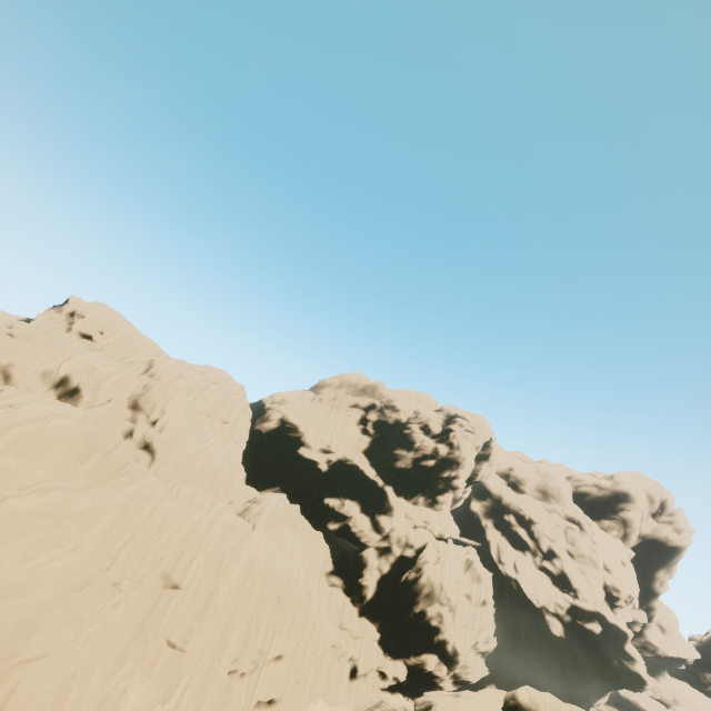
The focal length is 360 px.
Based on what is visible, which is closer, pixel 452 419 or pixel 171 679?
pixel 171 679

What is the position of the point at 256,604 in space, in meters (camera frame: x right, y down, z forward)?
(-7.28, 18.25, 26.02)

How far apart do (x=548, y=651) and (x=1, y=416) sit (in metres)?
67.0

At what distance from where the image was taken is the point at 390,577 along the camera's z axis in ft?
147

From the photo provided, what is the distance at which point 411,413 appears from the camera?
63.9 metres

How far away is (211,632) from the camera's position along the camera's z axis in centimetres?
2100

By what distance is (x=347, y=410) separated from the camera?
2547 inches

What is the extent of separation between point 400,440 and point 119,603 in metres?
43.8

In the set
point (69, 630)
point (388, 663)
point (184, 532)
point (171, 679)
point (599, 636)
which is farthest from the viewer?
point (599, 636)

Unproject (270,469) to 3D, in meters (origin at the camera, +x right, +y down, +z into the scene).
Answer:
(-13.19, 17.68, 55.19)

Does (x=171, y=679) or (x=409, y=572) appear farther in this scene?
(x=409, y=572)

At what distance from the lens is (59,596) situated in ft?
46.0

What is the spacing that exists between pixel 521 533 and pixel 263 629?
2003 inches

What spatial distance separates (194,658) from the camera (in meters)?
19.8

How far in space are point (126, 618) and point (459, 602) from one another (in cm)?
4067

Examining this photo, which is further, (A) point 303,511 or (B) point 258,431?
(B) point 258,431

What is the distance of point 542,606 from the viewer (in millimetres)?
51344

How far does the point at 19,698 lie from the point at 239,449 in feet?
136

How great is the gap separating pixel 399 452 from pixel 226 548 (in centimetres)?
3326

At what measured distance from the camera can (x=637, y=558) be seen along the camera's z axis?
79.1 meters

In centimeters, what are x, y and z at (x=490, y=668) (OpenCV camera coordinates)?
(1857, 4302, 4891)

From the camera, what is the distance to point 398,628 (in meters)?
44.0

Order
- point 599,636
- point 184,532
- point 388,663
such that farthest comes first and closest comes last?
point 599,636
point 388,663
point 184,532
